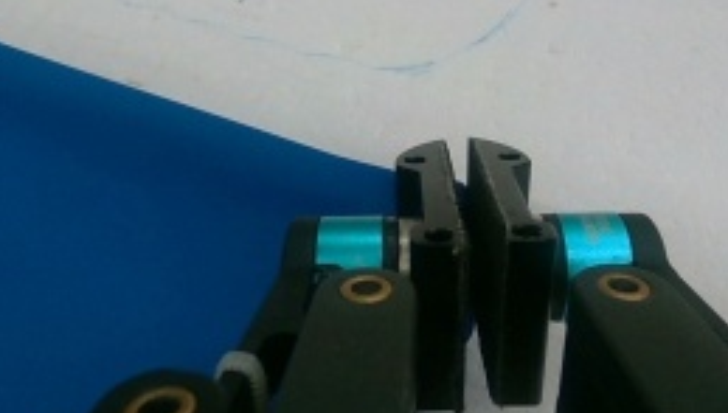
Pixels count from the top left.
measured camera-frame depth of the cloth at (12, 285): 13.5 centimeters
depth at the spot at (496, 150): 10.5 centimeters
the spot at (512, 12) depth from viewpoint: 15.7 centimeters
